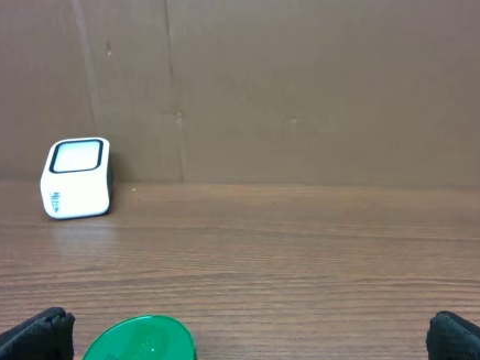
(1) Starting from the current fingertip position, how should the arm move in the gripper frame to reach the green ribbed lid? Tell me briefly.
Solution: 6.9 cm left, 10.1 cm down and 7.6 cm forward.
